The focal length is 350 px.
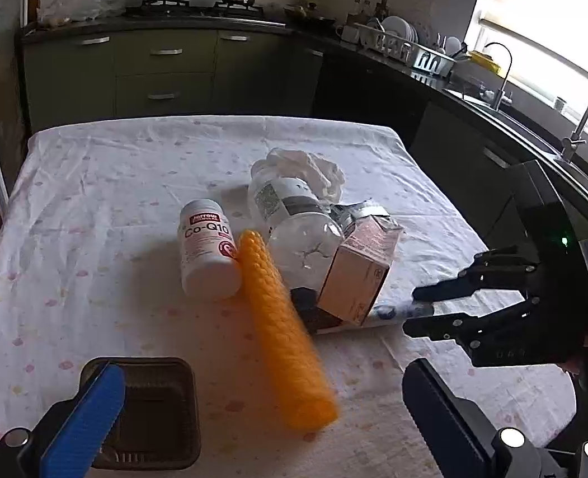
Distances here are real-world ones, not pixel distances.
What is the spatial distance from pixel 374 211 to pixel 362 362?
169 mm

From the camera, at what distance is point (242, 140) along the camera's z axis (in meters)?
0.48

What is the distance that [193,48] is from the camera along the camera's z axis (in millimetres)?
1329

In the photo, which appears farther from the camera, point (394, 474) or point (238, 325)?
point (238, 325)

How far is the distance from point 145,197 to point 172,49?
1.28 m

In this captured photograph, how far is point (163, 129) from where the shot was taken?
1.439 ft

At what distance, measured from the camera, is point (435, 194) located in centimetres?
51.1

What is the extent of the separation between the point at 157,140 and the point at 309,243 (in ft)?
0.94

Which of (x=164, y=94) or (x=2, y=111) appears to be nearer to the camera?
(x=2, y=111)

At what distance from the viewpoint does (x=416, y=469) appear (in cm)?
18.9

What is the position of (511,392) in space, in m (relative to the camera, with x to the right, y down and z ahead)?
(0.212, 0.137, 0.257)

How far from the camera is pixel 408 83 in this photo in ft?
3.46

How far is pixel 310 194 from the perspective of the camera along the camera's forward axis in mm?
302

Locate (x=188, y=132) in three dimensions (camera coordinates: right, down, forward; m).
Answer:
(-0.144, -0.152, 0.452)

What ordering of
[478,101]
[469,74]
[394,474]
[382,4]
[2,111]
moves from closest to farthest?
[394,474]
[2,111]
[478,101]
[469,74]
[382,4]

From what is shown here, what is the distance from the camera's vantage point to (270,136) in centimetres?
50.5

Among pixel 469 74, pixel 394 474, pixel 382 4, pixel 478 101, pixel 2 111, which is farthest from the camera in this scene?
pixel 382 4

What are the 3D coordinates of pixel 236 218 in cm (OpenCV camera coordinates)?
(-5.8, -2.2, 34.7)

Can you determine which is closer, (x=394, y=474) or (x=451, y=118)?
(x=394, y=474)

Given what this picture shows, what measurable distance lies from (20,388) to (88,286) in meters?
0.10

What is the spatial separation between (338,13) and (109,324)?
2108 mm

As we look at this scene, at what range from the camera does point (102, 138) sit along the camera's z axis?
0.40 m

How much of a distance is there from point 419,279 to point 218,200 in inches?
9.03
